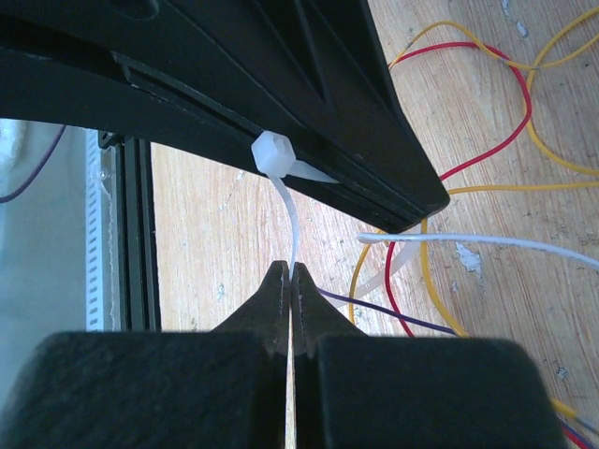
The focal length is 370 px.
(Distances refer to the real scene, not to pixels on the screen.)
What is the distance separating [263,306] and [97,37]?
6.9 cm

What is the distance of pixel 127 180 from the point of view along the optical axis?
370 mm

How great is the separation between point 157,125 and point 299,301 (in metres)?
0.057

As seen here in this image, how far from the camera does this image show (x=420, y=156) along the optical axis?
9.4 centimetres

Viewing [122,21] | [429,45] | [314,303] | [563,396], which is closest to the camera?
[122,21]

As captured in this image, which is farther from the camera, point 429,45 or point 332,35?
point 429,45

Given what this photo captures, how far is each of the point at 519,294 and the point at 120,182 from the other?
0.366 m

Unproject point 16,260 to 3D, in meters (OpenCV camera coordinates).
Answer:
(-0.433, 0.051, 0.551)

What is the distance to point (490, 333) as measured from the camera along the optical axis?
0.509 ft

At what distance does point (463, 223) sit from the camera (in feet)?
0.552

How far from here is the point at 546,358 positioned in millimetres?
142

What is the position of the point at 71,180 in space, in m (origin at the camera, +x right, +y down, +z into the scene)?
(-0.290, -0.059, 0.459)

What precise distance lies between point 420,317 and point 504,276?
0.137ft

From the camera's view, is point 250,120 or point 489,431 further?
point 250,120

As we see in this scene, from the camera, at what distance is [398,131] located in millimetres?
95

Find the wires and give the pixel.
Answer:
(528, 105)

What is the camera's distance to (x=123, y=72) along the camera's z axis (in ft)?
0.253

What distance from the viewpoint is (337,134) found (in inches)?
3.17
